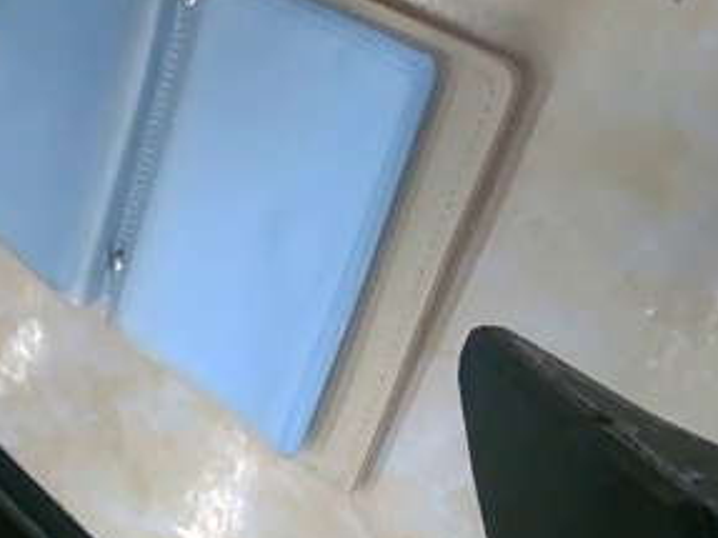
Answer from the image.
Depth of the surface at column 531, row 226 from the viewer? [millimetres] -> 213 mm
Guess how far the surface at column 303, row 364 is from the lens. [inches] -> 9.5 in
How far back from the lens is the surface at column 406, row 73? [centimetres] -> 21.4 cm
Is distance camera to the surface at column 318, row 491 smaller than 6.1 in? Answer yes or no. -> no
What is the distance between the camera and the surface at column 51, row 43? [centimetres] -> 26.6 cm
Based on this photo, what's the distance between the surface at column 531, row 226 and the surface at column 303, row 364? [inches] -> 2.4 in
